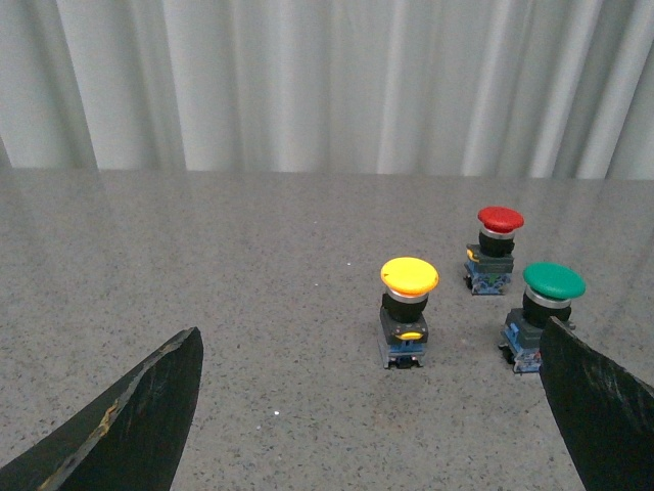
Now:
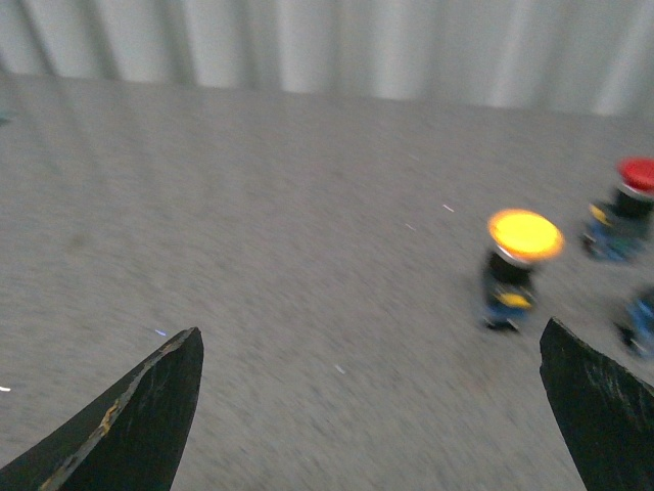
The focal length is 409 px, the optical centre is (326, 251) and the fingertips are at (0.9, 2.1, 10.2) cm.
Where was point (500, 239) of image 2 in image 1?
[390, 282]
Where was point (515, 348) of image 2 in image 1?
[420, 381]
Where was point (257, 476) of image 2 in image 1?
out of view
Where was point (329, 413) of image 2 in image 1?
[250, 473]
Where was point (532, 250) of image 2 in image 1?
[417, 287]
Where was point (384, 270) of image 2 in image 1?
[295, 327]
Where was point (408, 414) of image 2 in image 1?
[328, 459]
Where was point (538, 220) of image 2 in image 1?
[417, 262]
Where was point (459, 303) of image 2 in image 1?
[366, 347]
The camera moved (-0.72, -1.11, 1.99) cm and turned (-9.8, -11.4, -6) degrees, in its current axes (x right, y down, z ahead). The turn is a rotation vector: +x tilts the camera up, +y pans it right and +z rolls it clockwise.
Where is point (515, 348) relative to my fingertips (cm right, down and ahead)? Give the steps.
Same point in image 1: (420, 381)
Lens distortion: small
With the camera's turn undone = (420, 381) rotated by (9.8, 11.4, 6) degrees = (494, 326)
Parallax in y = 326 - 348 = -22 px
Pixels from centre = 326 - 251 = 75 px
Depth = (focal length · move down - pixels from centre · move ahead) / parallax = (409 · (-1.11) - 75 · 1.99) / (-22) = (-453.99 - 149.25) / (-22) = -603.24 / (-22) = 27.4 cm
Right of the camera = (x - centre x) · depth / focal length = (515 - 326) · 27.4 / 409 = 12.7 cm
Down from the camera = (y - centre y) · depth / focal length = (348 - 251) · 27.4 / 409 = 6.5 cm
Offset = (right, down, depth) - fingertips = (12.7, 6.5, 27.4) - (0.9, 2.1, 10.2) = (11.8, 4.4, 17.2) cm
Between the fingers? no
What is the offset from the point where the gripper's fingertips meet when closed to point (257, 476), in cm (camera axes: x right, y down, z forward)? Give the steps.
Same point in image 1: out of view, so can't triangulate
Depth ≈ 20.9 cm
Right of the camera = (x - centre x) · depth / focal length = (257 - 326) · 20.9 / 409 = -3.5 cm
Down from the camera = (y - centre y) · depth / focal length = (476 - 251) · 20.9 / 409 = 11.5 cm
Offset = (right, down, depth) - fingertips = (-3.5, 11.5, 20.9) - (0.9, 2.1, 10.2) = (-4.4, 9.4, 10.7) cm
Between the fingers? no
